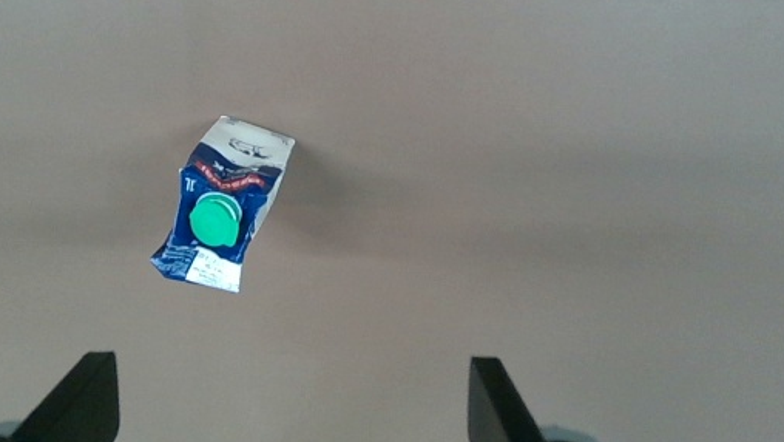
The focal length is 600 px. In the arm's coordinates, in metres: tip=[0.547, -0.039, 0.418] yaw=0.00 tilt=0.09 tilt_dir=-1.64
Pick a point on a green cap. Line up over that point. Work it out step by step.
Green cap: pixel (216, 214)
Going straight down, the gripper lands at: (325, 126)
Error right in the picture: about -0.067 m
Error up in the picture: about -0.025 m
Picture right, in the arm's axes = (cos(yaw), sin(yaw)) = (cos(0.00), sin(0.00)) = (1.000, 0.000)
Picture up, in the arm's axes = (-sin(yaw), cos(yaw)) = (0.000, 1.000)
Move = error right * picture right + error up * picture up = -0.067 * (1.000, 0.000) + (-0.025) * (0.000, 1.000) = (-0.067, -0.025) m
New position = tip + move = (0.547, -0.039) + (-0.067, -0.025) = (0.480, -0.064) m
Length of the move = sqrt((-0.067)^2 + (-0.025)^2) = 0.072 m
Lined up already (within 0.02 m)? 0.072 >= 0.02, so no
